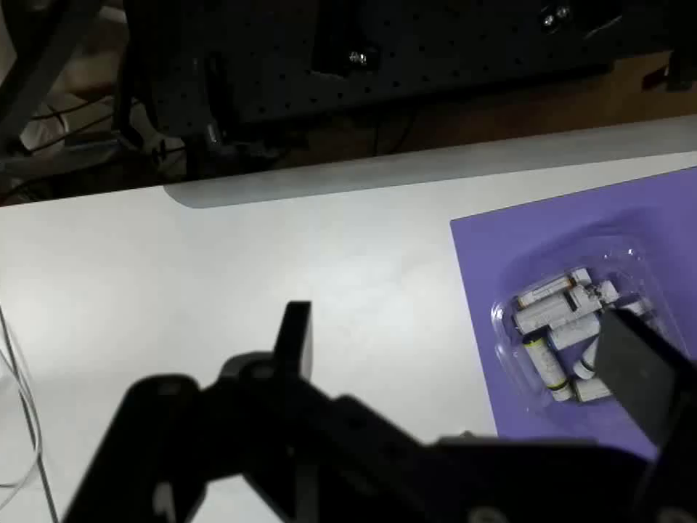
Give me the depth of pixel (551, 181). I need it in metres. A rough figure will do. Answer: 0.56 metres
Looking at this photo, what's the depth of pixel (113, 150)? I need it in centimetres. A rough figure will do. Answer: 71 centimetres
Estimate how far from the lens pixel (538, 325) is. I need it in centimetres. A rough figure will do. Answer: 55 centimetres
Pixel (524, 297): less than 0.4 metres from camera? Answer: no
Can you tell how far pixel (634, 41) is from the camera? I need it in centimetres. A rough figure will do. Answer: 48 centimetres
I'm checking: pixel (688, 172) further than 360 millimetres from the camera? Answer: yes
